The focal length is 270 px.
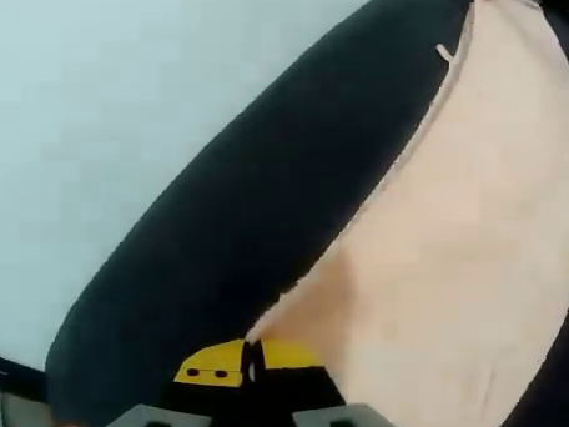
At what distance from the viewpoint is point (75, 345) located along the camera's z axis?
25.0 centimetres

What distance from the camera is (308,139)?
10.27 inches

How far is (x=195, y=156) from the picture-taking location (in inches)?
13.85

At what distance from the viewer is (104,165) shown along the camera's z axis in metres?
0.267

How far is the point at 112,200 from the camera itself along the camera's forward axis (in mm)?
293

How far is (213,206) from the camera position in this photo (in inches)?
10.64

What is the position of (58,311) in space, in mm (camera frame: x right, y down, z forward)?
(-345, 152, 275)

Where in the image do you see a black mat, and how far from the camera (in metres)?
(263, 197), 0.244 metres

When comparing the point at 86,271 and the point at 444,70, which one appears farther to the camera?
the point at 86,271

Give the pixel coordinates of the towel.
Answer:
(463, 260)

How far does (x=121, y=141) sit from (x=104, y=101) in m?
0.057

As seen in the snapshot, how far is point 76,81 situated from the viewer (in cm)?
19.9

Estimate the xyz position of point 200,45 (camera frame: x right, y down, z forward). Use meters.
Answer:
(-0.101, -0.222, 0.283)

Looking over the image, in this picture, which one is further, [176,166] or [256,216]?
[176,166]

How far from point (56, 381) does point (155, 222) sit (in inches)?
12.52

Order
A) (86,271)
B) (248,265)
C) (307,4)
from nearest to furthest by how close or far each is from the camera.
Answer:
(248,265) → (86,271) → (307,4)

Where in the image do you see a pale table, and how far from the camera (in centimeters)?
(53,110), 19.2 centimeters

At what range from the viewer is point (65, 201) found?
24.4cm

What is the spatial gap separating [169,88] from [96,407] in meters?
0.403

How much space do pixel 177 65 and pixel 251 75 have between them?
11.5cm
